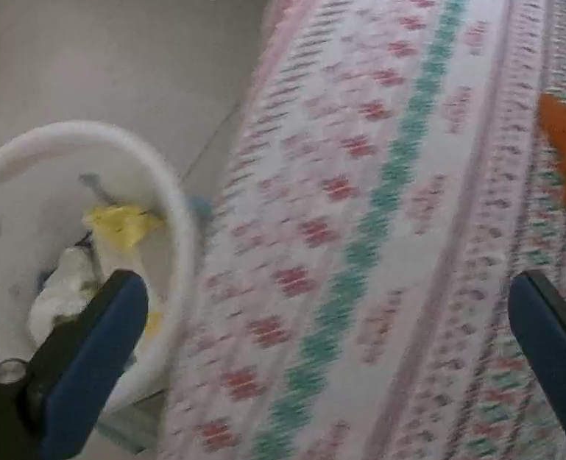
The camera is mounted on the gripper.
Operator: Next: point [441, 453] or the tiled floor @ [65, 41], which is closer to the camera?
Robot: point [441, 453]
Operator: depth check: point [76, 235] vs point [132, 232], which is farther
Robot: point [76, 235]
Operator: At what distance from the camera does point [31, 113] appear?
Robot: 663 mm
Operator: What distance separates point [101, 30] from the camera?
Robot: 728 mm
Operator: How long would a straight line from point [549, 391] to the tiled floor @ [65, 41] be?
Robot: 878 mm
